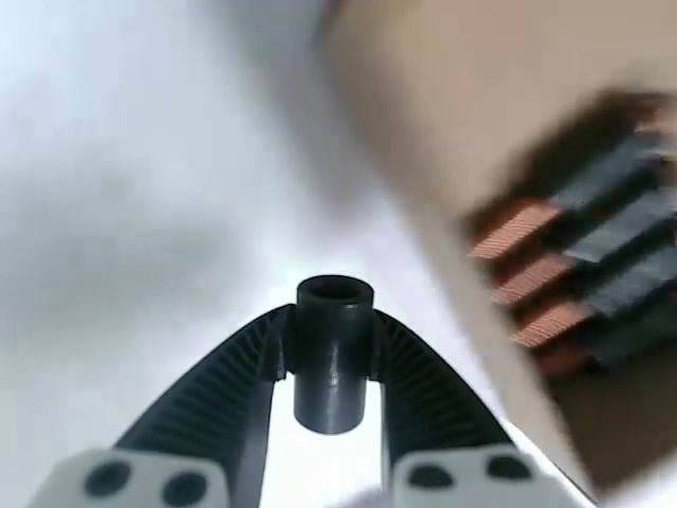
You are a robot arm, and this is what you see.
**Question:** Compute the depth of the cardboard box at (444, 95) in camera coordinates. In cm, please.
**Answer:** 15.3 centimeters

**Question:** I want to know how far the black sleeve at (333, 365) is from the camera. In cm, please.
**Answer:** 12.3 centimeters

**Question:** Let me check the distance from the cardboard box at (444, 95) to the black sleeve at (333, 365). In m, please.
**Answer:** 0.092 meters

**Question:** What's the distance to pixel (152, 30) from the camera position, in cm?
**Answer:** 14.0 centimeters

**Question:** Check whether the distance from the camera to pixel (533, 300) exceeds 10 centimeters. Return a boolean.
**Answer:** true

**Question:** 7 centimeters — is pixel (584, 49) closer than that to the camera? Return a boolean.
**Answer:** false

